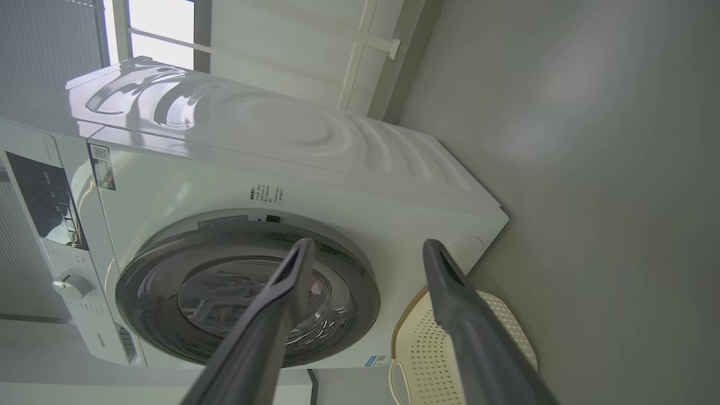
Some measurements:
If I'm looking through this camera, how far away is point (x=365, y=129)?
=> Along the camera's viewing axis, point (x=365, y=129) is 65.4 centimetres out.
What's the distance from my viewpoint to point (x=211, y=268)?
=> Measured from the camera, point (x=211, y=268) is 44.6 centimetres away.
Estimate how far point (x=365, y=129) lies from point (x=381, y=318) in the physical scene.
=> The actual distance between point (x=381, y=318) and point (x=365, y=129) is close to 45.6 centimetres.
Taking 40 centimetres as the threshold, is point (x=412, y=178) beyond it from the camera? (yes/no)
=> Yes.
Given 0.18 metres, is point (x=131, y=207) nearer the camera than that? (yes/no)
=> No.
